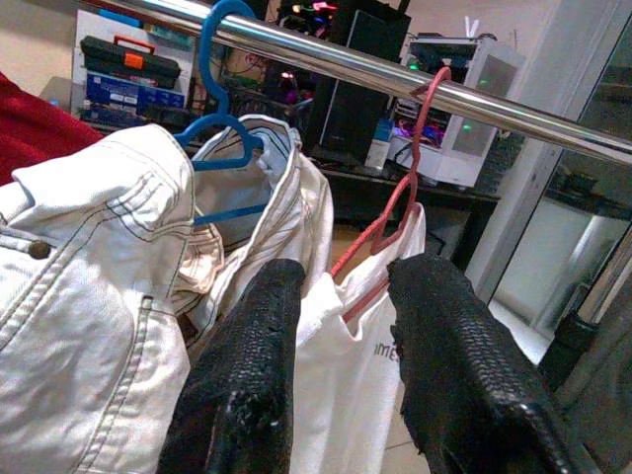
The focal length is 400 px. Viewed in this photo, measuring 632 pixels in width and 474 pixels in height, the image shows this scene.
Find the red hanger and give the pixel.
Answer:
[395, 212]

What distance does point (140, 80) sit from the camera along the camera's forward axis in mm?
1128

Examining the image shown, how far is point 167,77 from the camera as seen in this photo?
1.180 metres

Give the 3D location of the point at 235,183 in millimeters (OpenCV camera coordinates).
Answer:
(-78, -46, 383)

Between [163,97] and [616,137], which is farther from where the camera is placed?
[163,97]

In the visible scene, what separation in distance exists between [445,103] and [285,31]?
12.6 centimetres

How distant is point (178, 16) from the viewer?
0.834 ft

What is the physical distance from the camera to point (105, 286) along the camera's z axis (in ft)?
0.677

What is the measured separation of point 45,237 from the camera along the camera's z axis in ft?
0.596

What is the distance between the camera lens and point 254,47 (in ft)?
0.881

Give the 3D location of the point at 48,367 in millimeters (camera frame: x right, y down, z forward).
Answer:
(-129, 65, 191)

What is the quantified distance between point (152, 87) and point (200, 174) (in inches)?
35.74

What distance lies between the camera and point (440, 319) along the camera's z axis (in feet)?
0.238

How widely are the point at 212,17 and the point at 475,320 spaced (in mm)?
250

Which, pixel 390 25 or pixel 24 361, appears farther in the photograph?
pixel 390 25

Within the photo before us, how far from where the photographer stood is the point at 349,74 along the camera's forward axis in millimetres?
280

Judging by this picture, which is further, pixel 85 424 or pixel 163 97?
pixel 163 97

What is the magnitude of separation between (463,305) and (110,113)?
1124 millimetres
